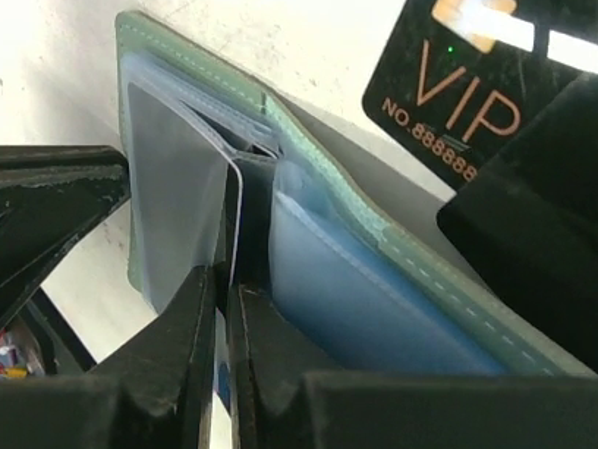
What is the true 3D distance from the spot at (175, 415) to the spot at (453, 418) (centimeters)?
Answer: 4.1 centimeters
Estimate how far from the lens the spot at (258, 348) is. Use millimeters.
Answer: 91 millimeters
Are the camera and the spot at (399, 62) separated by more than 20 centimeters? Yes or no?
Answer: no
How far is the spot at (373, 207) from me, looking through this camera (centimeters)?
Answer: 10.6 centimeters
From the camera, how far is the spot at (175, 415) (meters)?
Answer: 0.066 meters
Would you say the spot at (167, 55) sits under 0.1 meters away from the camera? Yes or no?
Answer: no
